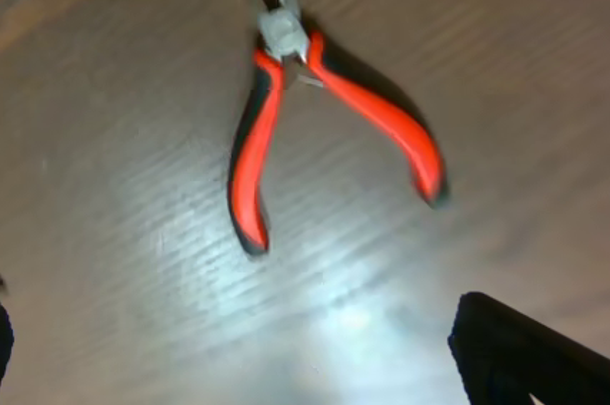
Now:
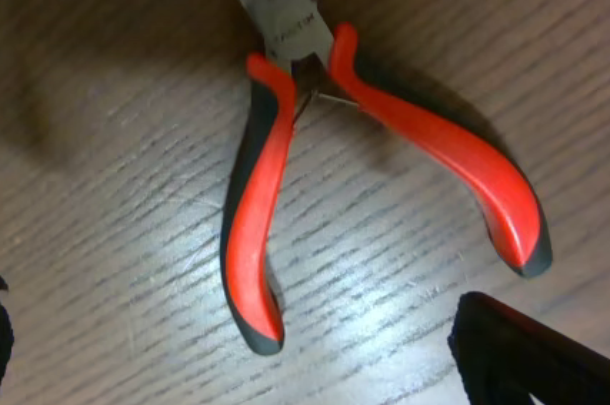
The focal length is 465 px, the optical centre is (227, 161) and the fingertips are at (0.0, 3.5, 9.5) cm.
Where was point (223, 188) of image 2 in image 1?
[231, 141]
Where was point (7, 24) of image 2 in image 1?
[90, 21]
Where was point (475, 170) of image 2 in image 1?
[401, 134]
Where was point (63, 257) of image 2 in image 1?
[115, 186]
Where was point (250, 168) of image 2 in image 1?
[250, 128]
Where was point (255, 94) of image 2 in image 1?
[256, 76]
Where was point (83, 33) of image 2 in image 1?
[143, 29]
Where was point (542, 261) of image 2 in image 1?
[444, 198]
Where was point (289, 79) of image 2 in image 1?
[280, 67]
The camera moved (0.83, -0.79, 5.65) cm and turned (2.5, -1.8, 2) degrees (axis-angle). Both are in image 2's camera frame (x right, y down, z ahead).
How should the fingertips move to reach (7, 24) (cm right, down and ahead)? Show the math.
In image 1: (90, 21)
Lens distortion: small
With the camera's turn undone = (90, 21) rotated by (-2.5, 1.8, -2) degrees = (103, 48)
Parallax in x = 103 - 7 = 96 px
Pixels from centre = 103 - 227 = -124 px
Depth = (focal length · move right - pixels from centre · move ahead) / parallax = (465 · 0.83 - (-124) · 5.65) / 96 = (385.95 - (-700.6)) / 96 = 1086.55 / 96 = 11.3 cm
Right of the camera = (x - centre x) · depth / focal length = (7 - 227) · 11.3 / 465 = -5.3 cm
Down from the camera = (y - centre y) · depth / focal length = (24 - 161) · 11.3 / 465 = -3.3 cm
From the fingertips = (right, down, depth) - fingertips = (-5.3, -3.3, 11.3) - (0.0, 3.5, 9.5) = (-5.3, -6.8, 1.8) cm
Is that point where the fingertips would close? no
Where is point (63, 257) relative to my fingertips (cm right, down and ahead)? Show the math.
In image 1: (115, 186)
Lens distortion: small
With the camera's turn undone = (115, 186) rotated by (-2.5, 1.8, -2) degrees = (131, 210)
Parallax in x = 131 - 63 = 68 px
Pixels from centre = 131 - 227 = -96 px
Depth = (focal length · move right - pixels from centre · move ahead) / parallax = (465 · 0.83 - (-96) · 5.65) / 68 = (385.95 - (-542.4)) / 68 = 928.35 / 68 = 13.7 cm
Right of the camera = (x - centre x) · depth / focal length = (63 - 227) · 13.7 / 465 = -4.8 cm
Down from the camera = (y - centre y) · depth / focal length = (257 - 161) · 13.7 / 465 = 2.8 cm
From the fingertips = (right, down, depth) - fingertips = (-4.8, 2.8, 13.7) - (0.0, 3.5, 9.5) = (-4.8, -0.7, 4.2) cm
Is that point where the fingertips would close? no
